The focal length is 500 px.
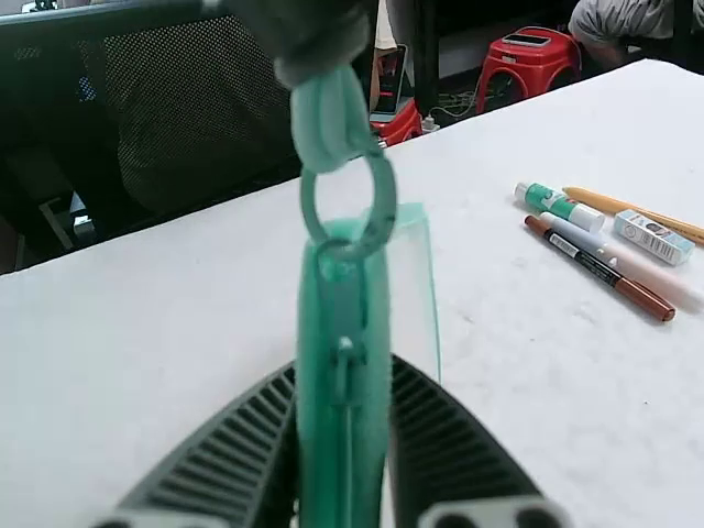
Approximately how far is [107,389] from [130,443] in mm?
55

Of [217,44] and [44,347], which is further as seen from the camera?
[217,44]

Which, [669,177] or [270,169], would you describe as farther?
[270,169]

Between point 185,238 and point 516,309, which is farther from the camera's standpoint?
point 185,238

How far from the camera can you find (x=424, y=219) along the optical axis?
0.420 metres

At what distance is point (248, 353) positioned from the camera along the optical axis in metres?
0.347

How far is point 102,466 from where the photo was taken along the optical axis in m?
0.303

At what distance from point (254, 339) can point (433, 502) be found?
0.932 feet

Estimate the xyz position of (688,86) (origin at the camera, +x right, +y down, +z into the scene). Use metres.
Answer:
(0.344, -0.185, 0.514)

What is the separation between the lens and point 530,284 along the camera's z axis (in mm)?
344

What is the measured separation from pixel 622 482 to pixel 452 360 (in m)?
0.108

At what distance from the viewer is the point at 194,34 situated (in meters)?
0.574

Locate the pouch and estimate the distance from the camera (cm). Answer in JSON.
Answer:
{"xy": [342, 297], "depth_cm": 9.6}

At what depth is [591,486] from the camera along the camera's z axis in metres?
0.240

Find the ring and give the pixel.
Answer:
[347,209]

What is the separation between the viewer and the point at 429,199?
440mm

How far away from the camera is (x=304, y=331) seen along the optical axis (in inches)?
3.86

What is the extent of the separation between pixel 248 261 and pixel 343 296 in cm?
34.0

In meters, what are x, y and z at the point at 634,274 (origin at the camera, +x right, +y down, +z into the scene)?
(0.186, 0.006, 0.333)
